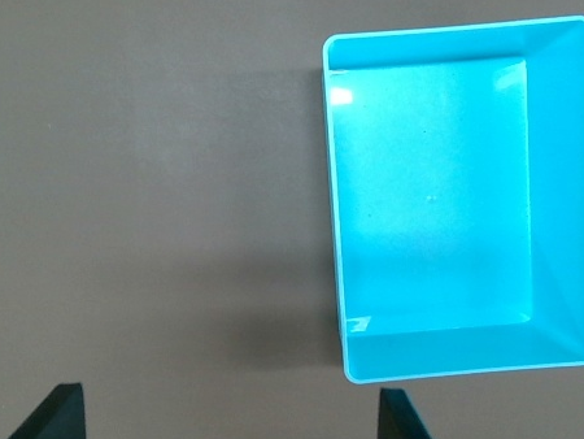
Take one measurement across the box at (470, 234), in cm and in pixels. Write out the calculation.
True size ≈ 31.8 cm
Opposite edges: (457, 28), (480, 371)
Size in pixels = √((480 - 457)² + (371 - 28)²) = 344 px
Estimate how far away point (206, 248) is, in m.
0.56
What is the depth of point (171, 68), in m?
0.54
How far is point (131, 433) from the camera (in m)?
0.58
